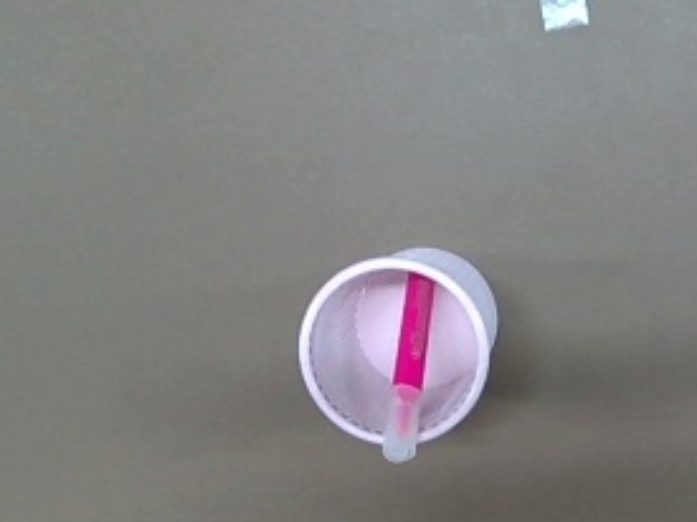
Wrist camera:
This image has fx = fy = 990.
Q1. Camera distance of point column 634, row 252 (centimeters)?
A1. 52.5 centimeters.

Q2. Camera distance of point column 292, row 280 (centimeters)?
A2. 56.8 centimeters.

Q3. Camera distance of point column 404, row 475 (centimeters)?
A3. 56.7 centimeters.

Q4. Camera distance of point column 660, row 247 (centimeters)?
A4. 52.2 centimeters.

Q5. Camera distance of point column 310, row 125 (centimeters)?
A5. 55.7 centimeters.

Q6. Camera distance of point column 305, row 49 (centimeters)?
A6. 55.3 centimeters.

